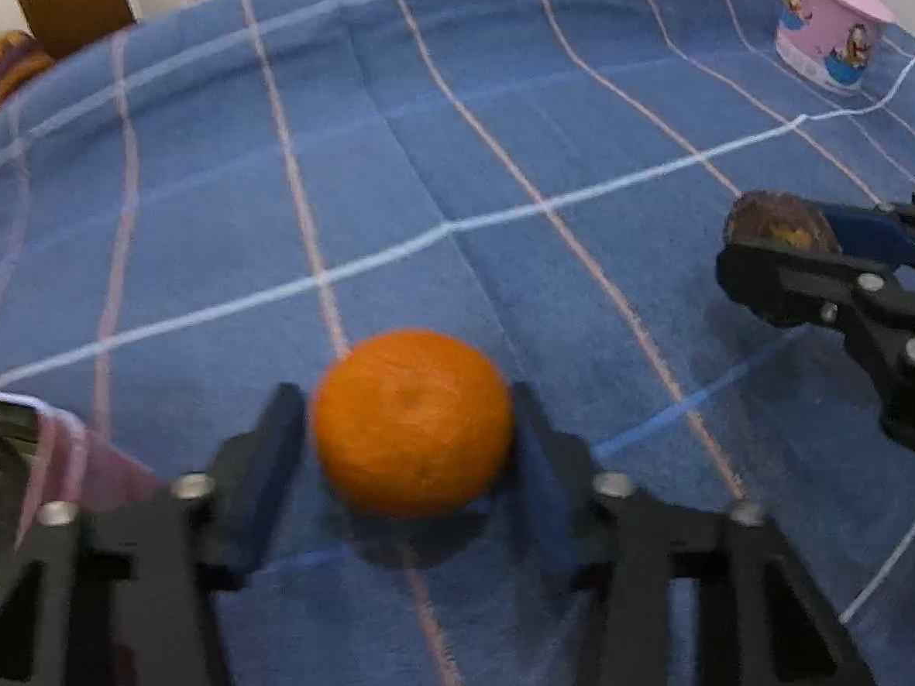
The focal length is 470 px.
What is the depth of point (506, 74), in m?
0.245
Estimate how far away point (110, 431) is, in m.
0.133
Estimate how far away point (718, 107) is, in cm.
21.3
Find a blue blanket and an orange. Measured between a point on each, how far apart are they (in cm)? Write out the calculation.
Blue blanket: at (503, 149), depth ≈ 20.3 cm
Orange: at (414, 424), depth ≈ 9.1 cm
Gap across the image ≈ 9.6 cm
Depth gap = 20.3 − 9.1 = 11.2 cm
Distance = √(gap across the image² + depth gap²) = √(9.6² + 11.2²) = 14.8 cm
